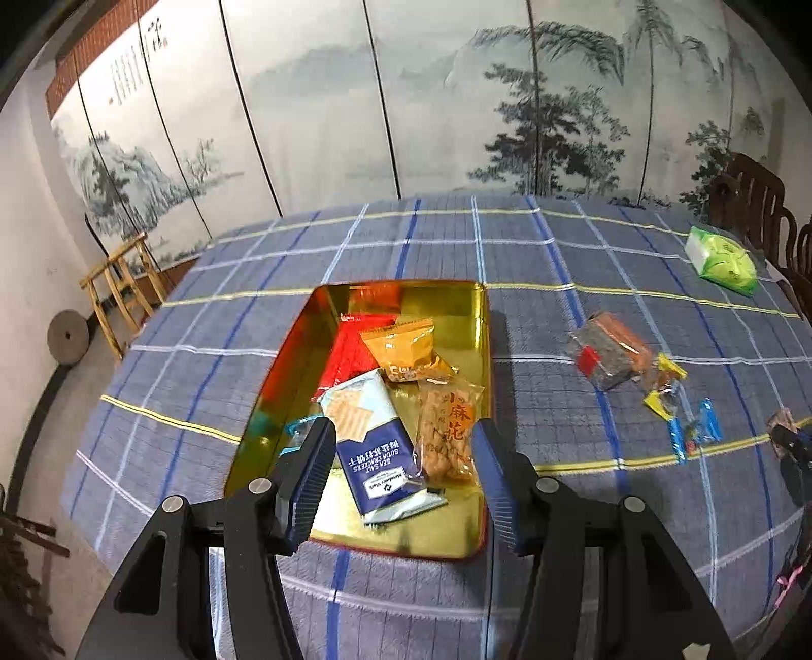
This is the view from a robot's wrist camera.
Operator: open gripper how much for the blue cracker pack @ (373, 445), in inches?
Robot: 2.1
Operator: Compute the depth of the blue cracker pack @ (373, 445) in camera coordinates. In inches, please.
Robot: 8.6
